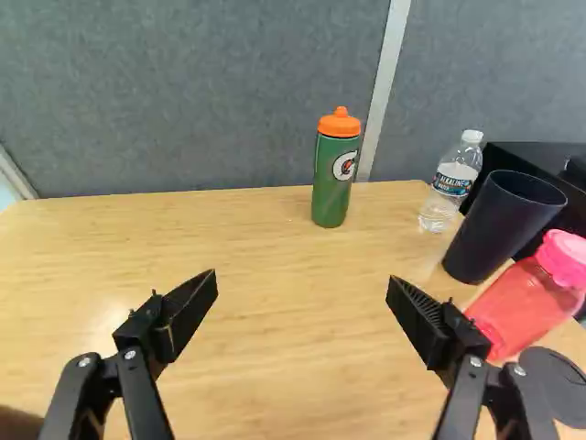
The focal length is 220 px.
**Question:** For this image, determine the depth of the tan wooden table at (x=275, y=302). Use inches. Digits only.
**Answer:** 13.0

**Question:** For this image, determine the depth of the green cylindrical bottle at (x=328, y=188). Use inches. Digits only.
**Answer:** 15.9

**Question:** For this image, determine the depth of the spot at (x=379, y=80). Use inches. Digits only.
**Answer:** 19.0

